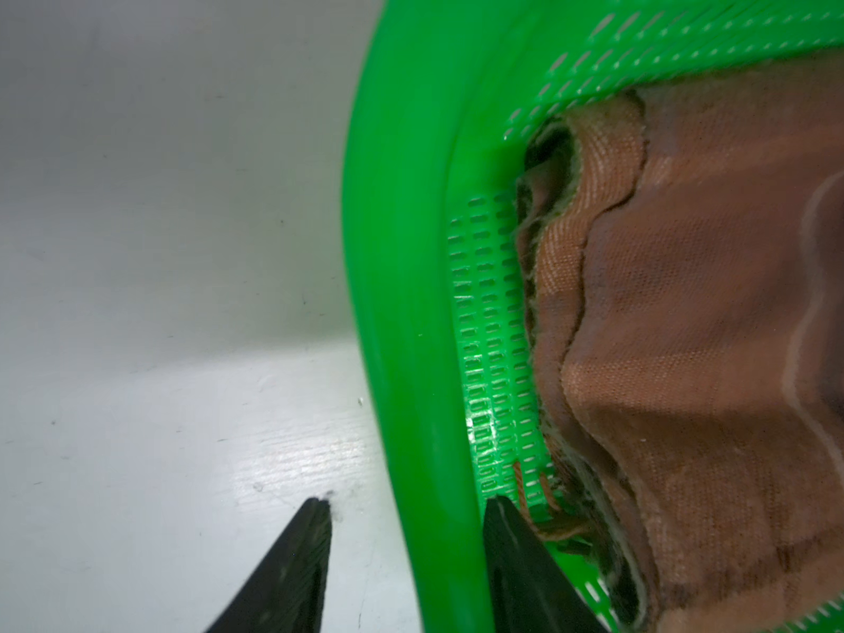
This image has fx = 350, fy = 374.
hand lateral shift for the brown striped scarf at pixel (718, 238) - Right 12 centimeters
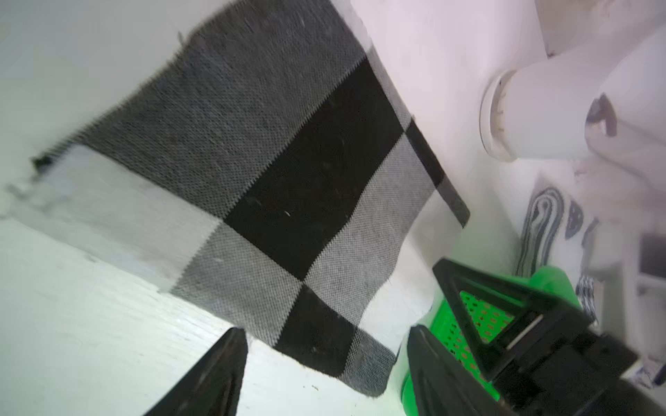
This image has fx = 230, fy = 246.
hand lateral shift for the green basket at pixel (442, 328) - Right 15 centimeters
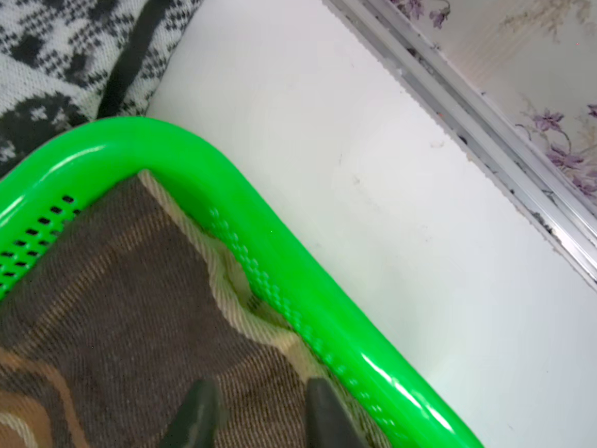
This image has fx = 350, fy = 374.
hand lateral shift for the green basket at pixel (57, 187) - Left 9 centimeters
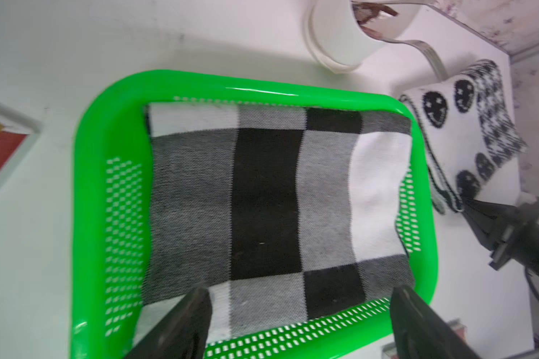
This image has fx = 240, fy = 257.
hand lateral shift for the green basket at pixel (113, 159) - Left 16 centimeters
